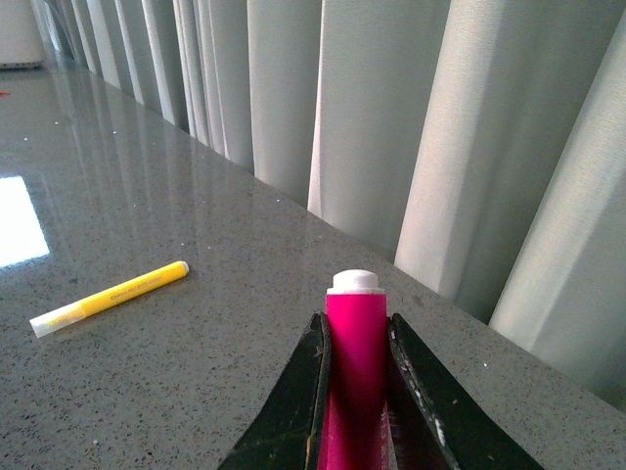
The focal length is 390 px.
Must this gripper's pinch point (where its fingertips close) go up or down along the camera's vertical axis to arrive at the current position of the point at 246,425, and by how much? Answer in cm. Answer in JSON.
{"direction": "down", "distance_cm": 9.8}

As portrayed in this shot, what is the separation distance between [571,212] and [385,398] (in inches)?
9.73

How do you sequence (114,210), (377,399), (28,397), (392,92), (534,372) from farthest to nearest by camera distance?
(114,210)
(392,92)
(534,372)
(28,397)
(377,399)

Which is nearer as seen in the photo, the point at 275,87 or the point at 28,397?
the point at 28,397

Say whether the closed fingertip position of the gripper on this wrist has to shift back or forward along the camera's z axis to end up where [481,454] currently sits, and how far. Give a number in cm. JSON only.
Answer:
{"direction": "back", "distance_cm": 4.3}

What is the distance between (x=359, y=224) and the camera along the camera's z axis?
1.546 ft

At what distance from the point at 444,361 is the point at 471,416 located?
0.919ft

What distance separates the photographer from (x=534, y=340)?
0.330 metres

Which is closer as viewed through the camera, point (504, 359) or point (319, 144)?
point (504, 359)

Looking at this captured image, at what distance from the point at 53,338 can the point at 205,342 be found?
11.8cm

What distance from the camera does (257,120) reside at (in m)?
0.516

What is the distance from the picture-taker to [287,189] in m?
0.553

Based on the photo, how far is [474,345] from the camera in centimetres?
34.1

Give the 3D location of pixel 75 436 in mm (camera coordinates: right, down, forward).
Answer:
(-147, 122, 239)

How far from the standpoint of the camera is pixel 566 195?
0.265m

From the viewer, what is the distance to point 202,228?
449mm

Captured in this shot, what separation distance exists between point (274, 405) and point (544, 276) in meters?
0.296

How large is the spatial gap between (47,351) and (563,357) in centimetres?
41.7

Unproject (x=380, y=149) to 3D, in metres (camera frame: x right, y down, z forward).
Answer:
(0.070, -0.095, 0.409)

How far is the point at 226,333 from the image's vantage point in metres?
0.317

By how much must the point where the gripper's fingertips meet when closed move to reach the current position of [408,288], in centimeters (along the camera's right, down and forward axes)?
(9.0, 2.8, 30.3)

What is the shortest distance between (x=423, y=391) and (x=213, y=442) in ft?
0.702

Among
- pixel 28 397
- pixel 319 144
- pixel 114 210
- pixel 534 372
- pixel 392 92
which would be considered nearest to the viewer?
pixel 28 397

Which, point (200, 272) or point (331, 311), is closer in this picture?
point (331, 311)

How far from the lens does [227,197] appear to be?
1.700 ft

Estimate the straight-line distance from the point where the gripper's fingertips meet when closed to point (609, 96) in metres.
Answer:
0.235

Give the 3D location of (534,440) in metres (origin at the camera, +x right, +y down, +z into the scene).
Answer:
(0.153, 0.139, 0.267)
